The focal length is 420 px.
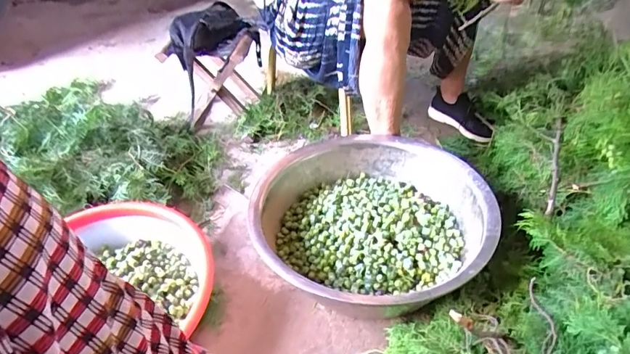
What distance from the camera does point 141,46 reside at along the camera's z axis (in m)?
1.778

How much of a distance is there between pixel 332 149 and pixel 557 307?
53.3 cm

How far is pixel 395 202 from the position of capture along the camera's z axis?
87.5cm

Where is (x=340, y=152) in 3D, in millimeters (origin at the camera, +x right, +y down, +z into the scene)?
(60, -57, 985)

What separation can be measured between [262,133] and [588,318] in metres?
0.874

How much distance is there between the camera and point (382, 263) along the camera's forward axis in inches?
31.31

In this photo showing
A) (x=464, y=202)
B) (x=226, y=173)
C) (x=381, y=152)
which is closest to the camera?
(x=464, y=202)

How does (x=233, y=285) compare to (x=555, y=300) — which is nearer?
(x=555, y=300)

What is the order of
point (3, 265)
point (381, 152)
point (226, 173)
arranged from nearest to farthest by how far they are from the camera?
point (3, 265)
point (381, 152)
point (226, 173)

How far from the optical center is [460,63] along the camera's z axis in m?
1.161

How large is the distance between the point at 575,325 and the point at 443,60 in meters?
0.787

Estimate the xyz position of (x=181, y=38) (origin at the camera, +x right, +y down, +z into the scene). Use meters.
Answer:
(-0.341, -0.352, 1.071)

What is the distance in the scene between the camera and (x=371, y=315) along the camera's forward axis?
75.9 centimetres

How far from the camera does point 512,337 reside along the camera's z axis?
645 millimetres

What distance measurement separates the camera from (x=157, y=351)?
0.262 meters

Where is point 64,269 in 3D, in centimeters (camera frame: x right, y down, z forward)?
(-12.7, 4.7, 21.2)

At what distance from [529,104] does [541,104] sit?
0.035m

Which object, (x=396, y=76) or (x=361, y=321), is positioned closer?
(x=361, y=321)

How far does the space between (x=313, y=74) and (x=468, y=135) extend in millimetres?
478

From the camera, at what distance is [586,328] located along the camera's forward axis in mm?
600

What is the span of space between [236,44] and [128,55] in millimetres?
890

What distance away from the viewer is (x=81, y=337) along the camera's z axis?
218 mm

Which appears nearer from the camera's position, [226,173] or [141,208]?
[141,208]
